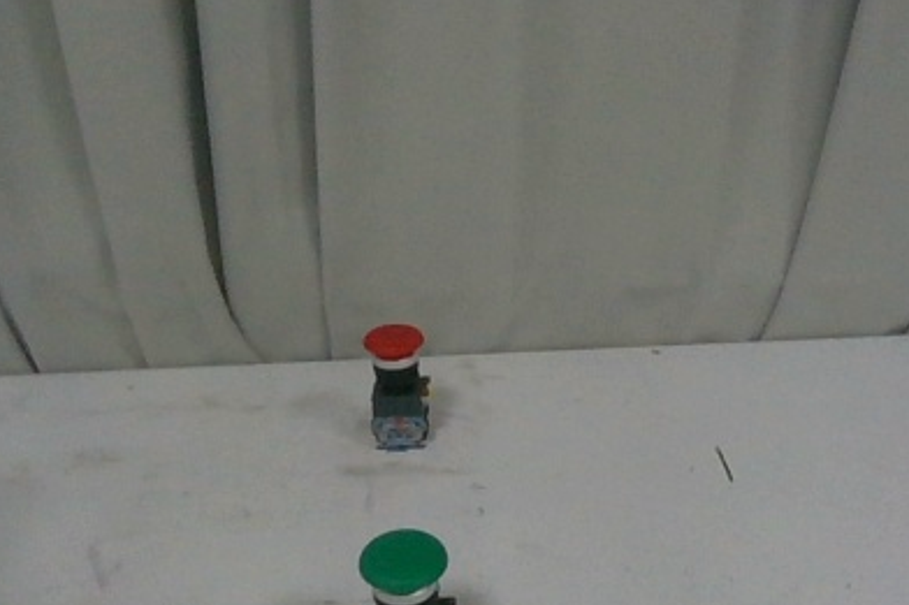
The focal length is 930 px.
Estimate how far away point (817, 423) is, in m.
0.621
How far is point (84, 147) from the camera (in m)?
0.601
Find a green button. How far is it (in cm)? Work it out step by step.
Pixel: (404, 562)
Edges: (360, 562), (446, 562)
Apparent span = 446 - 360 = 86 px
Actual span ≈ 3.6 cm
Depth = focal length × actual span / apparent span = 930 × 3.6 / 86 = 38.9 cm
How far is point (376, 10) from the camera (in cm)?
55.0
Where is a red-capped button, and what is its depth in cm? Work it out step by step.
Pixel: (388, 341)
Edges: (365, 343), (423, 343)
Apparent span = 423 - 365 = 58 px
Actual span ≈ 3.6 cm
Depth = focal length × actual span / apparent span = 930 × 3.6 / 58 = 57.7 cm
